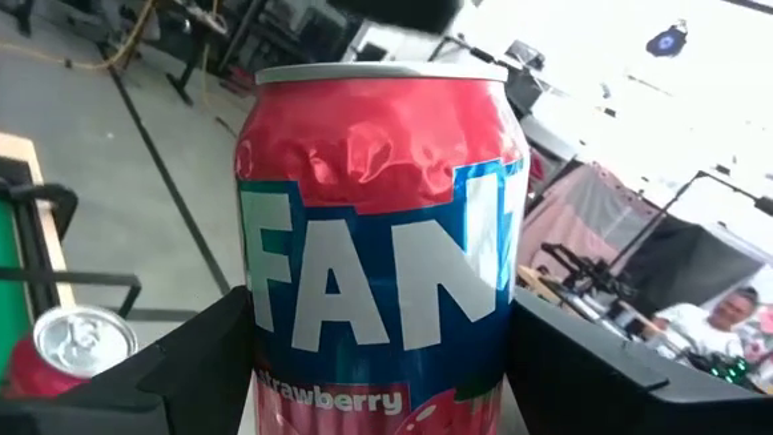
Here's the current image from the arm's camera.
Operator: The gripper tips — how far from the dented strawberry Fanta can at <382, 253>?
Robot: 1.4 in
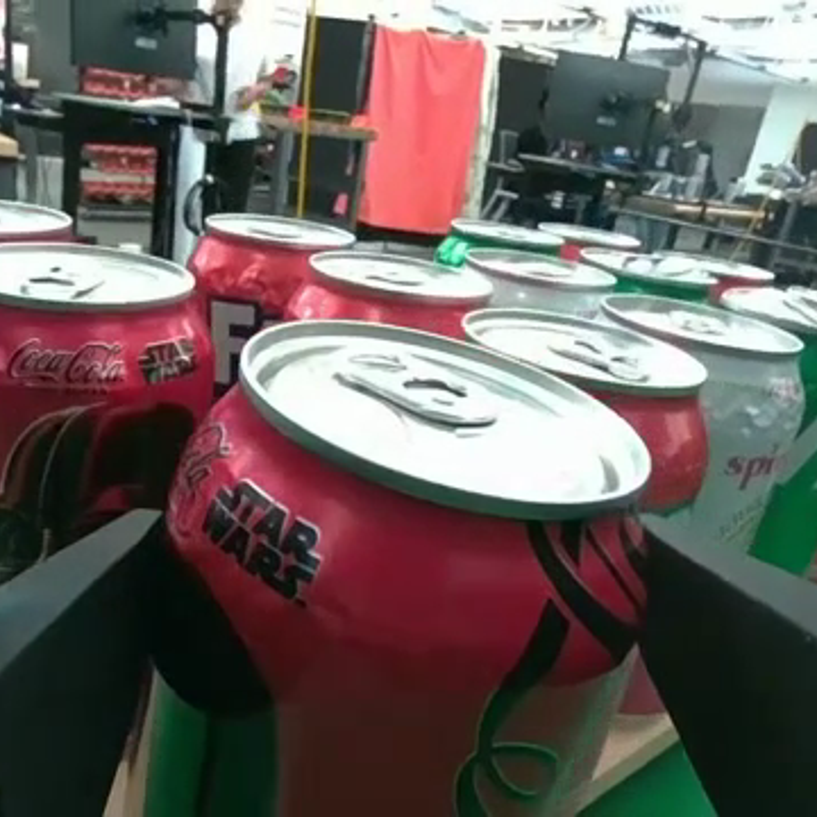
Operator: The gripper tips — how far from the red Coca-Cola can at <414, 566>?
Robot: 1.4 in
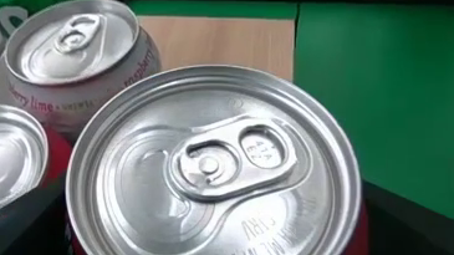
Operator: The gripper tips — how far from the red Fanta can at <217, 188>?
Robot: 1.6 in
